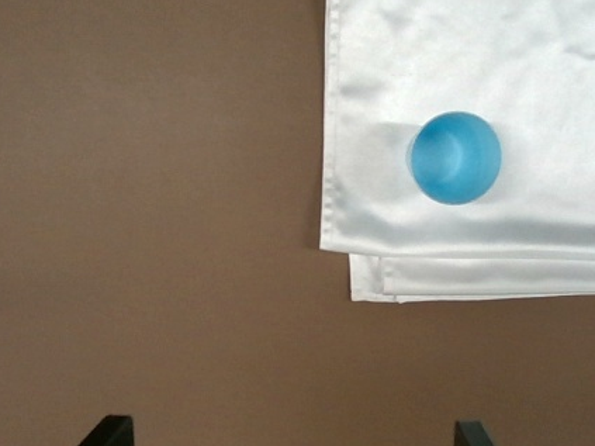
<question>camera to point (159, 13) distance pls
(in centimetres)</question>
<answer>Looks like 51.6 cm.</answer>
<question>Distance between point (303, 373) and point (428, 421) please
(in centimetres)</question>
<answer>approx 14.1 cm</answer>
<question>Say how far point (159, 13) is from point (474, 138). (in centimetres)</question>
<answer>approx 31.0 cm</answer>
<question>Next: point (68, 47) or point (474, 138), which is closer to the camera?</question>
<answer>Pretty sure it's point (474, 138).</answer>
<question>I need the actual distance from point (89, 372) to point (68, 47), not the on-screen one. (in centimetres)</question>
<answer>~31.8 cm</answer>
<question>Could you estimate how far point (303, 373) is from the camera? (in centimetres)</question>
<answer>Looks like 55.3 cm.</answer>
